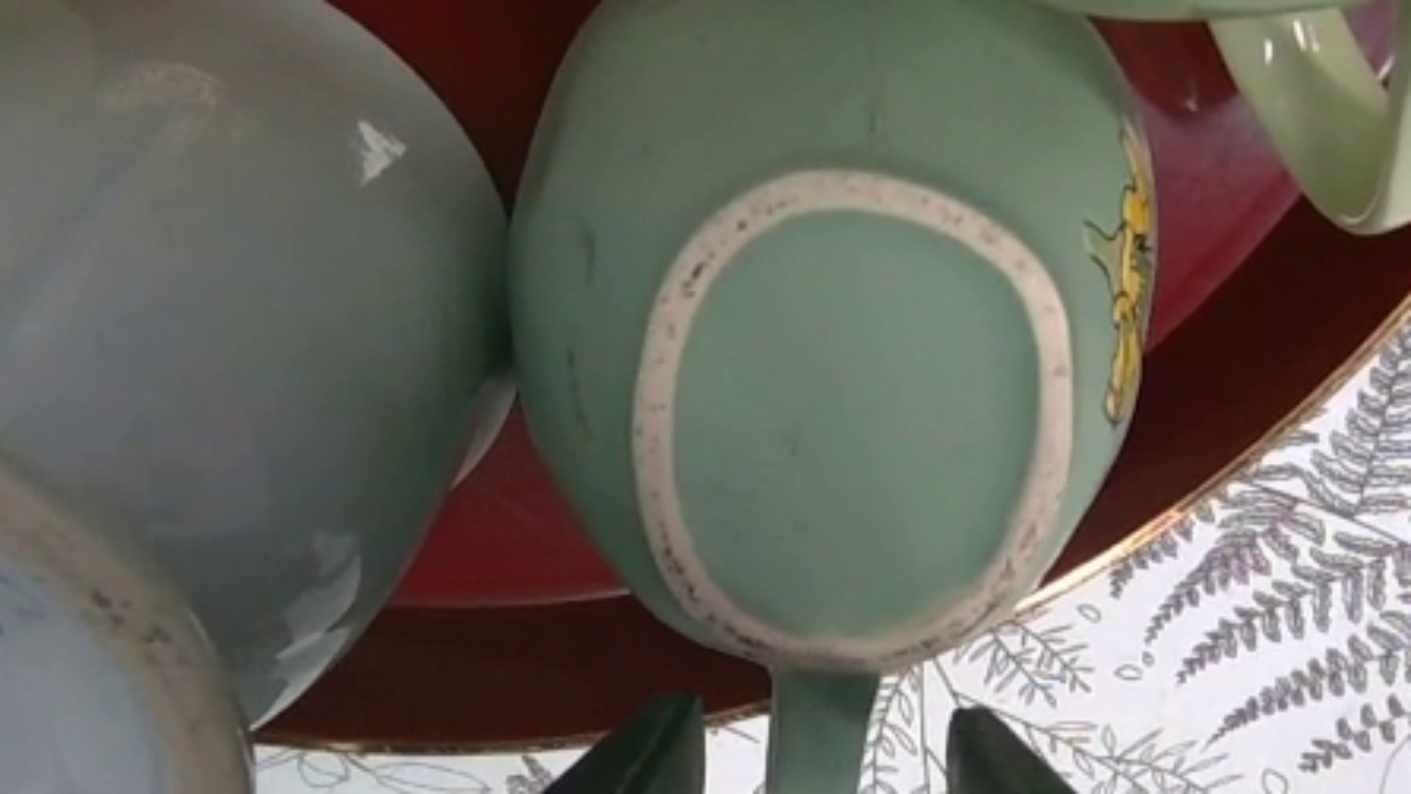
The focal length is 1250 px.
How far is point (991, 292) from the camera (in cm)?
10.8
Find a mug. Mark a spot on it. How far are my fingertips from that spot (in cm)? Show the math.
Where the fingertips would meet: at (821, 731), depth ≈ 14.9 cm
Mug: at (833, 219), depth ≈ 10.6 cm
Ahead = object depth − fingertip depth = 10.6 − 14.9 = -4.3 cm
Right of the fingertips ≈ 0.1 cm
Down from the fingertips ≈ -4.9 cm
Distance = √(ahead² + right² + down²) = √((-4.3)² + 0.1² + (-4.9)²) = 6.5 cm
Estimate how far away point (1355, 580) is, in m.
0.220
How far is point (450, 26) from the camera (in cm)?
15.4
